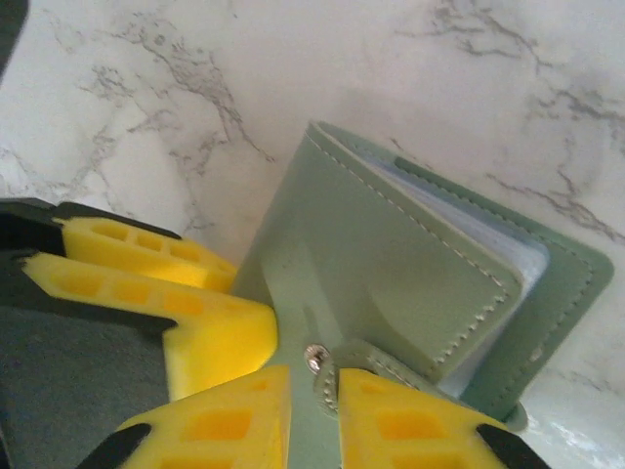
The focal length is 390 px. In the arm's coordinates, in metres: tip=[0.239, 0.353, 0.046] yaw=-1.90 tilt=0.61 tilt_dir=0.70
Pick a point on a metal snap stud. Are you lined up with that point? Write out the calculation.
Metal snap stud: pixel (312, 359)
Spot straight below the gripper: (333, 370)
Offset right in the picture: about -0.008 m
Offset up in the picture: about -0.001 m
Picture right, in the arm's axes = (cos(yaw), sin(yaw)) = (cos(-1.90), sin(-1.90)) = (-0.323, -0.946)
Picture up, in the arm's axes = (-sin(yaw), cos(yaw)) = (0.946, -0.323)
Move = offset right * picture right + offset up * picture up = -0.008 * (-0.323, -0.946) + (-0.001) * (0.946, -0.323) = (0.002, 0.008) m
Goal = tip + move = (0.239, 0.353) + (0.002, 0.008) = (0.241, 0.361) m
Distance to move = sqrt(0.002^2 + 0.008^2) = 0.008 m
Lined up (within 0.02 m)? 0.008 < 0.02, so yes
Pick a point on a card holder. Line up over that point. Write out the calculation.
Card holder: pixel (391, 284)
Spot straight below the gripper: (333, 370)
Offset right in the picture: about 0.015 m
Offset up in the picture: about 0.025 m
Picture right, in the arm's axes = (cos(yaw), sin(yaw)) = (cos(-1.90), sin(-1.90)) = (-0.323, -0.946)
Picture up, in the arm's axes = (-sin(yaw), cos(yaw)) = (0.946, -0.323)
Move = offset right * picture right + offset up * picture up = 0.015 * (-0.323, -0.946) + 0.025 * (0.946, -0.323) = (0.019, -0.022) m
Goal = tip + move = (0.239, 0.353) + (0.019, -0.022) = (0.258, 0.331) m
Distance to move = sqrt(0.019^2 + (-0.022)^2) = 0.029 m
Lined up to begin with (within 0.02 m)? 0.029 >= 0.02, so no
